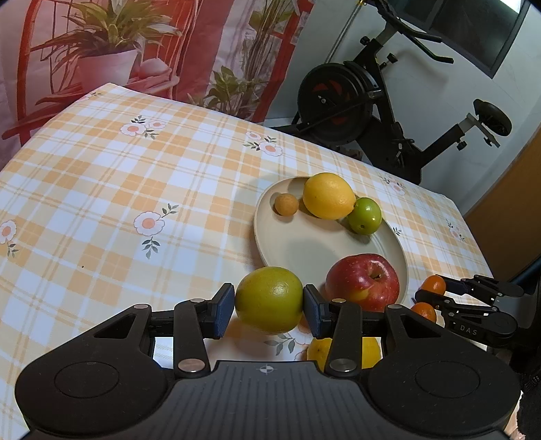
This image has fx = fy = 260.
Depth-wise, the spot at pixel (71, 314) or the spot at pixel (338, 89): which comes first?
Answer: The spot at pixel (71, 314).
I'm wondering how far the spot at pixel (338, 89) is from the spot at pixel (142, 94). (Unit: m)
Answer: Approximately 1.101 m.
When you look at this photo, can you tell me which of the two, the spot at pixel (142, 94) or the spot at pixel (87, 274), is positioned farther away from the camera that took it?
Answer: The spot at pixel (142, 94).
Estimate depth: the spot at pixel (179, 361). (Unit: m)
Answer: Approximately 0.058 m.
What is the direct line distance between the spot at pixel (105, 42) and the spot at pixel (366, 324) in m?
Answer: Approximately 0.590 m.
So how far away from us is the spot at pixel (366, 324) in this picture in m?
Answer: Approximately 0.094 m.
